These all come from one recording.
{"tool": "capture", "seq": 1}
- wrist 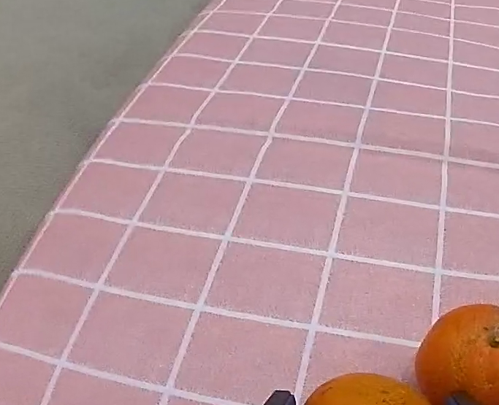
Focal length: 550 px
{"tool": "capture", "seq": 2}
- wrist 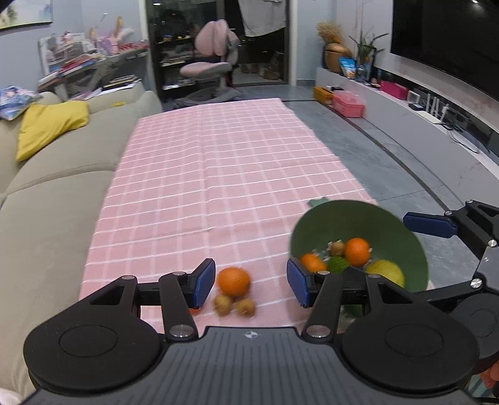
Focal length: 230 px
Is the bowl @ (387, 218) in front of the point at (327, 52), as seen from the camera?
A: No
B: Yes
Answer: B
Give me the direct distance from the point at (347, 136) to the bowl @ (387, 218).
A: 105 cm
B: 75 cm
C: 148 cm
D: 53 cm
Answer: C
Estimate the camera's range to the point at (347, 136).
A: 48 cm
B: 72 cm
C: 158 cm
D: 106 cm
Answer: C
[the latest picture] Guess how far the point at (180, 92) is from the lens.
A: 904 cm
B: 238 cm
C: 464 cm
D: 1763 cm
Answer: B
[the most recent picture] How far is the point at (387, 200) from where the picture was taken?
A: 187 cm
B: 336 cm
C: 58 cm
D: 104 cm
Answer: D
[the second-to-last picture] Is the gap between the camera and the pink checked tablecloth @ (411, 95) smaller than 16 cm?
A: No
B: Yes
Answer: A
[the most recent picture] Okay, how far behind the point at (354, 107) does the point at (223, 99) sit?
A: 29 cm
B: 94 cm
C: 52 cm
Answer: A
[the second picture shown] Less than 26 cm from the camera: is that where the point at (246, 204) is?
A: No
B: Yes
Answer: A
